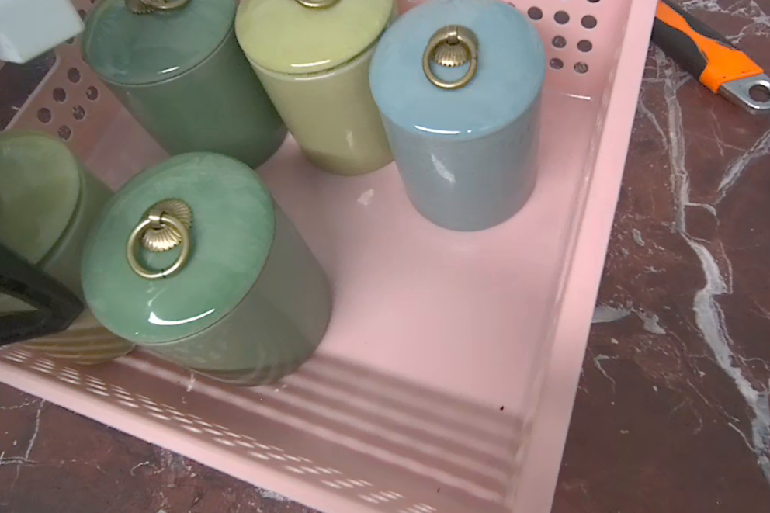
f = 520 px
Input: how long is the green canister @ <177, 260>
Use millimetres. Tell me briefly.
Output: Approximately 108 millimetres.
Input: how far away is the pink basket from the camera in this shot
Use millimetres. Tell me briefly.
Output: 191 millimetres from the camera.
